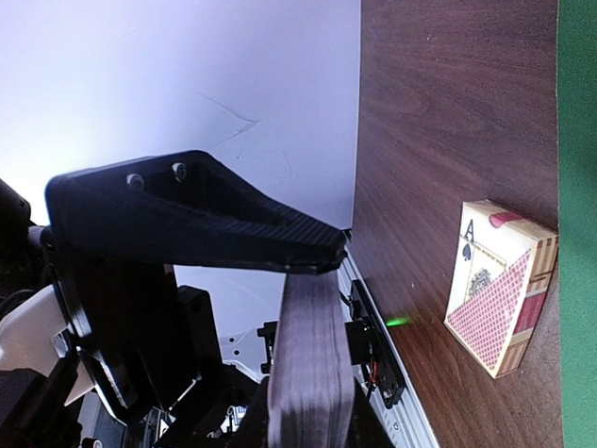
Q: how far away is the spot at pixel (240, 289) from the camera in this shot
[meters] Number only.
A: 0.613
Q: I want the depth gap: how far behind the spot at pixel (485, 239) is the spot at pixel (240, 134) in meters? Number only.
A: 0.303
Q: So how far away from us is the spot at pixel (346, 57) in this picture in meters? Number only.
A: 0.399
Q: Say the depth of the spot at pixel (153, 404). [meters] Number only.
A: 0.126
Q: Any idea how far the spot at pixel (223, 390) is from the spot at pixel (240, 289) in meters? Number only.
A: 0.474
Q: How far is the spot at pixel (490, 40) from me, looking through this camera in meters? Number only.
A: 0.148
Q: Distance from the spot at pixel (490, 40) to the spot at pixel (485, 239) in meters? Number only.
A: 0.122
